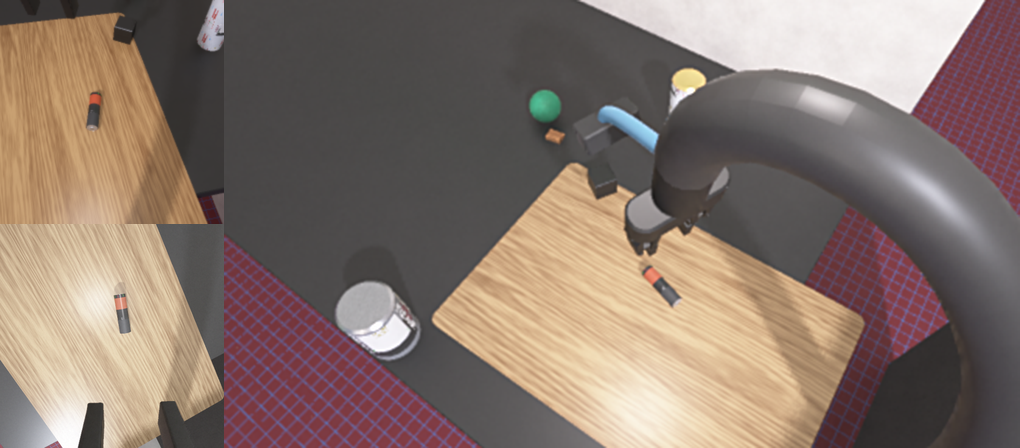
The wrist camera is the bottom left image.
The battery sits 0.236 m from the gripper's fingertips.
